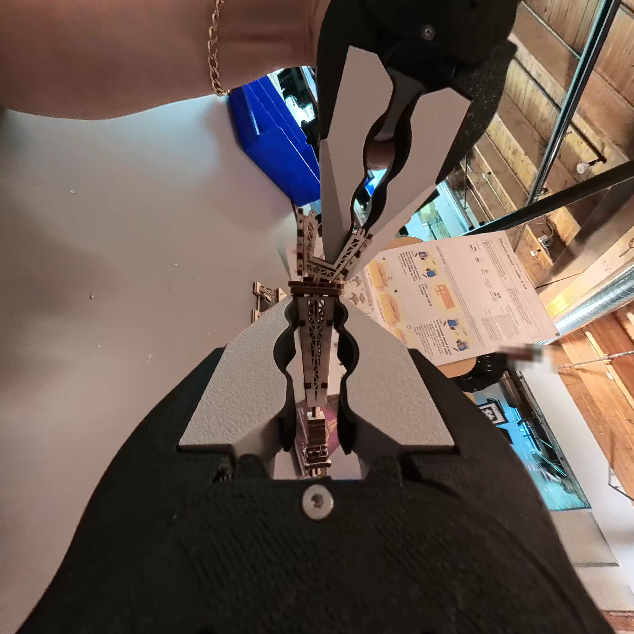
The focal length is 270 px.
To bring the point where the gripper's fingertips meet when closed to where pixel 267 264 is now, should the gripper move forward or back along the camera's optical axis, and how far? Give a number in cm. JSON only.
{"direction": "forward", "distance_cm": 36.2}

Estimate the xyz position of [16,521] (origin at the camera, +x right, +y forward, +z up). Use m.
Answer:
(-0.161, 0.143, -0.110)

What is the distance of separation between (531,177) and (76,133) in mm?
6442

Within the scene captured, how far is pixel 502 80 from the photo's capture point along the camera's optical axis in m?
0.128

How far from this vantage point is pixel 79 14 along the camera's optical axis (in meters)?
0.153

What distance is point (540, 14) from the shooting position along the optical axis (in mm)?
3232

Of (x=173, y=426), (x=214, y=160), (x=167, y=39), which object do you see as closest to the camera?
(x=173, y=426)

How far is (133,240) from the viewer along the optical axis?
27.1cm

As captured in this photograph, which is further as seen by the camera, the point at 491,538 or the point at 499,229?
the point at 499,229

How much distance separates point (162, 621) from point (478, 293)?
69.7cm

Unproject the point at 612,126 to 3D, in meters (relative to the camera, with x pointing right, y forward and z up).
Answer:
(3.002, 2.703, 1.935)

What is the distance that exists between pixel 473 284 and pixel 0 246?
722 mm

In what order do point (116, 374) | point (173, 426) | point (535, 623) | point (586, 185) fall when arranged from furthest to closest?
point (586, 185)
point (116, 374)
point (173, 426)
point (535, 623)

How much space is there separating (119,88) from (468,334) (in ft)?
2.066

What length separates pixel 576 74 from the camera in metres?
2.555

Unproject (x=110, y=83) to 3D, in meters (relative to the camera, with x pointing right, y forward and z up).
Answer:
(-0.137, 0.177, 0.155)

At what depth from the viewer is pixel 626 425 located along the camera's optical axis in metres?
4.604

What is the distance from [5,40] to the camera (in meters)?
0.154

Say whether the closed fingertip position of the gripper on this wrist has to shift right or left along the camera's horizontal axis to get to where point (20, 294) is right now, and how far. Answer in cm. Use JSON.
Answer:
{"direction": "left", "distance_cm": 19.9}

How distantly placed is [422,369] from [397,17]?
0.151 meters

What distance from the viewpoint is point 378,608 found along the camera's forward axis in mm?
38

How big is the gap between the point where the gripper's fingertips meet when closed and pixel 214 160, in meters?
0.464

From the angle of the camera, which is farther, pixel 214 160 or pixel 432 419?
pixel 214 160

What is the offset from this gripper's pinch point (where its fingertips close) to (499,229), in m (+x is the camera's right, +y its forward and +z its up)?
(0.616, 0.747, 0.282)

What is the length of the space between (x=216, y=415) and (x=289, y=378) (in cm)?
2.2

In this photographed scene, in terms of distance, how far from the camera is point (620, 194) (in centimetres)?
240.1

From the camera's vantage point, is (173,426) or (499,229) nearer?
(173,426)
